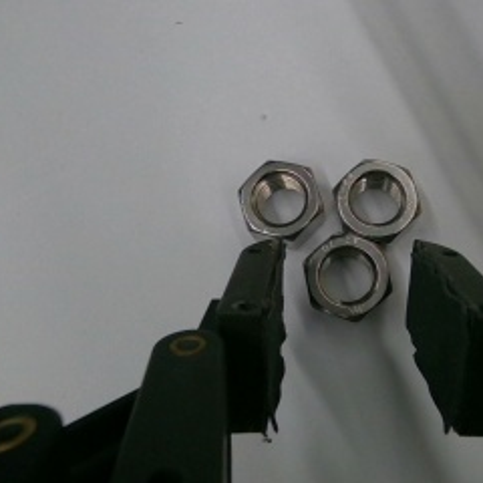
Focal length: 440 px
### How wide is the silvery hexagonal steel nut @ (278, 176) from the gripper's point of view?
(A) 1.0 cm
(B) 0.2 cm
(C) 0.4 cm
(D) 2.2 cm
D

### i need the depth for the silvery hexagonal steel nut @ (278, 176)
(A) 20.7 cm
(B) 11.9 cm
B

